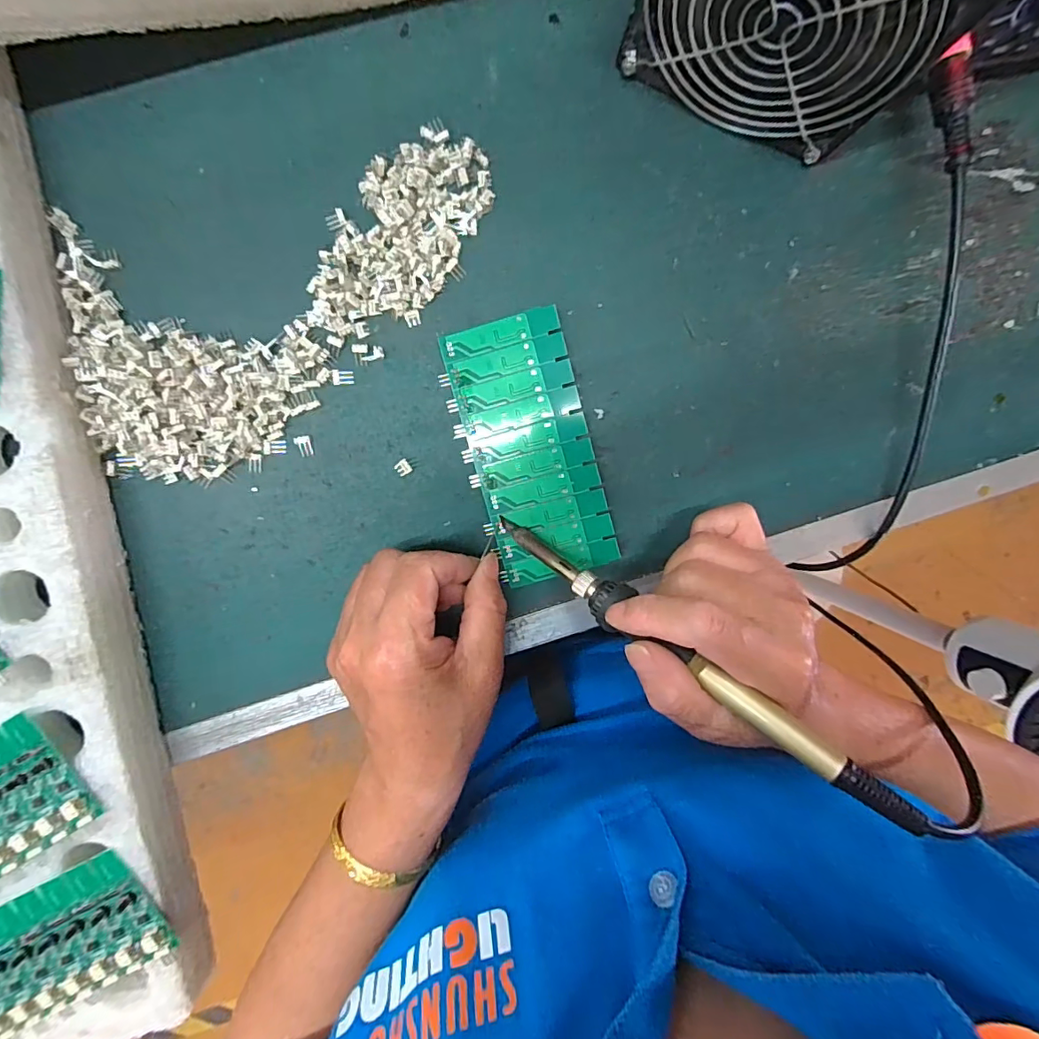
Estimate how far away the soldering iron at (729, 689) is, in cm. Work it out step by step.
Opposite edges: (507, 530), (938, 829)
Physical size parallel to the image plane ≈ 23.3 cm
Apparent size = √((938 − 507)² + (829 − 530)²) = 525 px
Focal length ≈ 510 px
Distance from the camera = focal length × physical size ÷ apparent size = 510 × 23.3 ÷ 525 = 22.6 cm
